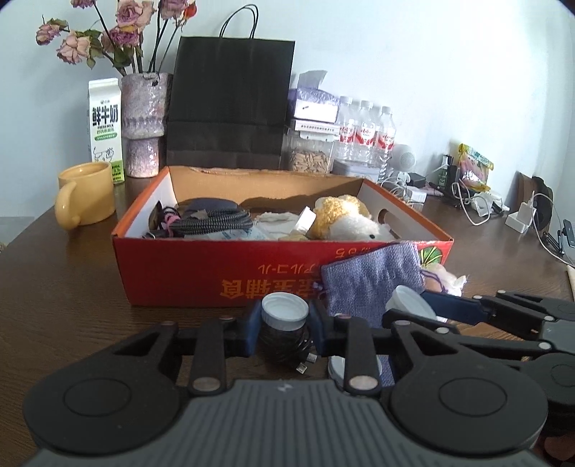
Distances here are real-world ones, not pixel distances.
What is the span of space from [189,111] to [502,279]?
68.5cm

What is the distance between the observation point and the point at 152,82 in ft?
1.458

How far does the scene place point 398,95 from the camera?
65.2 cm

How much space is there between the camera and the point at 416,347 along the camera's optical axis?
7.4cm

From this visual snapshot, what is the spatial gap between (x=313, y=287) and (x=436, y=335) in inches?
6.12

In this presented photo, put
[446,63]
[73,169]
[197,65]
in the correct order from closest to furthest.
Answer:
[73,169] < [197,65] < [446,63]

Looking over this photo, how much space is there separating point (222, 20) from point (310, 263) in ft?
2.140

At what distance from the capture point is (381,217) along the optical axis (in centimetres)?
39.2

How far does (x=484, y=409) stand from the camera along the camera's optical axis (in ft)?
0.128

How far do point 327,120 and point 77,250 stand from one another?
0.526 m

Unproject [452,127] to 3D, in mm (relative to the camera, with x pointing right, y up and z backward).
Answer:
(564, 380, -722)

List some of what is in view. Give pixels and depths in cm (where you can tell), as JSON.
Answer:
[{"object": "white-capped cable coil", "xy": [284, 323]}, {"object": "box", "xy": [230, 266], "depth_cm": 20.7}]

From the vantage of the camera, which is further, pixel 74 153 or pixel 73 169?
pixel 74 153

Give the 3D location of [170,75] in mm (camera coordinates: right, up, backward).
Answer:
(-257, 365, -475)

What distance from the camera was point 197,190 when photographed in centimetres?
39.8

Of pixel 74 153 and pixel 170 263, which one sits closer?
pixel 170 263

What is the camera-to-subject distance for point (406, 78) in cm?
62.9

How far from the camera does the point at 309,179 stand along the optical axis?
431 mm
